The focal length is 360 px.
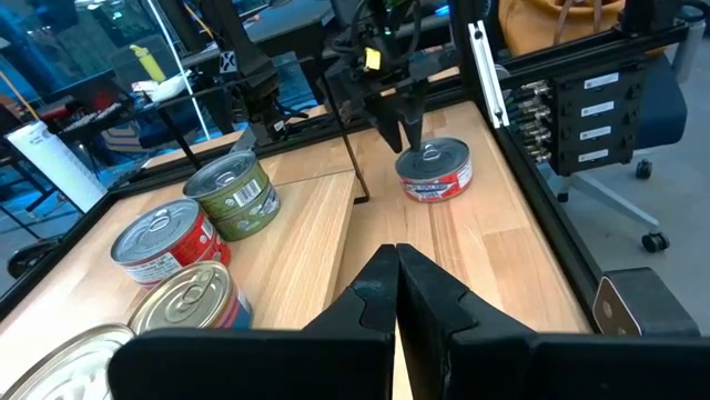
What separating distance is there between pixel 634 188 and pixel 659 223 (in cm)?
19.9

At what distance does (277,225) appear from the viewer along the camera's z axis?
384 millimetres

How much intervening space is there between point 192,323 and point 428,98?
0.48 meters

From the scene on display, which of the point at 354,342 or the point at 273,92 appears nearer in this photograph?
the point at 354,342

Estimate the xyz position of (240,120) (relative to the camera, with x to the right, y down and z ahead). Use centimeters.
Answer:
(-20.2, -14.3, 61.5)

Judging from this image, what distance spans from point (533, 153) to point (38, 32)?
127.86 inches

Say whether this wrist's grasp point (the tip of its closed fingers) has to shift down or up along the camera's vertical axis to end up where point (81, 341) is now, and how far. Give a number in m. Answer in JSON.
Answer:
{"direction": "down", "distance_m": 0.059}

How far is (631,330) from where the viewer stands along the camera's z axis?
193mm

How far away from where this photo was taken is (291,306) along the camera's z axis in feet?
0.95

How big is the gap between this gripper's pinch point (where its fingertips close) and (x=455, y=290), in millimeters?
37

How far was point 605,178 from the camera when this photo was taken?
142.5 cm

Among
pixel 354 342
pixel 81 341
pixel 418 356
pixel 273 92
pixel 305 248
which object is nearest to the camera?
pixel 354 342

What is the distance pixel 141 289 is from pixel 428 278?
0.49 metres

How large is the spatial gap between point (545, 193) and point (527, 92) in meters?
0.27

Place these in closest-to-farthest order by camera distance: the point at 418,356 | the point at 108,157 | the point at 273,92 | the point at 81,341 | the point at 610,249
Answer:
the point at 418,356 → the point at 81,341 → the point at 273,92 → the point at 610,249 → the point at 108,157

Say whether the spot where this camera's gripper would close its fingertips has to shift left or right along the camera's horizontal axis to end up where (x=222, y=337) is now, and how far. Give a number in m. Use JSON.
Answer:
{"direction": "left", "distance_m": 0.023}

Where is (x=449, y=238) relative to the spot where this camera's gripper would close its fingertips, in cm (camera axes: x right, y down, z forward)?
(8.1, 1.5, 24.5)

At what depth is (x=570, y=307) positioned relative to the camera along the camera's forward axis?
0.26 meters

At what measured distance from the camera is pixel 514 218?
0.35 metres

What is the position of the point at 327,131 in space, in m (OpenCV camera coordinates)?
(-0.051, -0.124, 0.617)

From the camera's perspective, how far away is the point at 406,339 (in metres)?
0.09

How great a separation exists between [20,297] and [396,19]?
0.67 m

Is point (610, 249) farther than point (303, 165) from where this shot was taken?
Yes

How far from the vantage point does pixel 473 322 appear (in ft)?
0.20

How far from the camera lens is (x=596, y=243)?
1223 mm

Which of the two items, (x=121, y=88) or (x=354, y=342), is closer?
(x=354, y=342)

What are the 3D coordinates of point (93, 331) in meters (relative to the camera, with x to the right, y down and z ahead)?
(-0.151, 0.073, 0.203)
